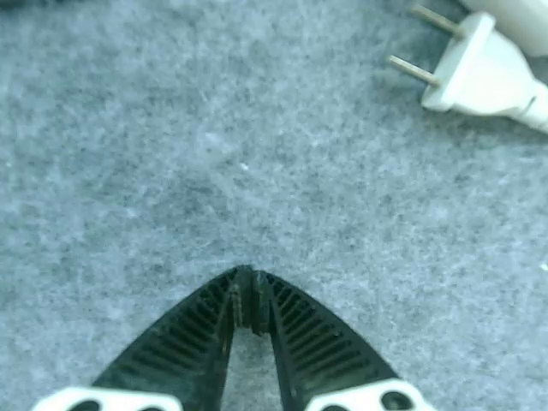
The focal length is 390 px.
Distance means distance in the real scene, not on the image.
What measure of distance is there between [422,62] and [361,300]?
71 mm

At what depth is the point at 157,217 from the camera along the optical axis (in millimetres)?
113

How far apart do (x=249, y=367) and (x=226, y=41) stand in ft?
0.318

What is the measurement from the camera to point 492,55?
9.4 cm

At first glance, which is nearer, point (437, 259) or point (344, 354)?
point (344, 354)

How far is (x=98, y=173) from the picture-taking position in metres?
0.110

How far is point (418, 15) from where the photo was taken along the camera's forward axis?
103 mm

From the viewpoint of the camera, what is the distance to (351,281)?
117 millimetres

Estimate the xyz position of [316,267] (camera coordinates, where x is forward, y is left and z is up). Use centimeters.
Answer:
(11.6, -1.0, -1.9)

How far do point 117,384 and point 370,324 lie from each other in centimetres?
7.5

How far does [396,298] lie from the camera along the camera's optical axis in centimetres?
11.9

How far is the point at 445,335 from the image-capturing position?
12.1cm

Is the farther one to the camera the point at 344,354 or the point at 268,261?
the point at 268,261

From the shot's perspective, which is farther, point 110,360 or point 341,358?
point 110,360

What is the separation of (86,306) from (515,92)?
134mm

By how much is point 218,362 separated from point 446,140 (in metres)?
0.084

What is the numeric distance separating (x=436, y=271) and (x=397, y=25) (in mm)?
71

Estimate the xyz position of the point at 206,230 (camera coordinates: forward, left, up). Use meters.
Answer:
(0.114, 0.023, -0.007)

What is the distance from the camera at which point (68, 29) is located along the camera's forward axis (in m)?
0.102

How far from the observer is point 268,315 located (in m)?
0.105

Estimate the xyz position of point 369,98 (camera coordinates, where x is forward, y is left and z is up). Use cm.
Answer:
(10.7, -2.4, 3.0)
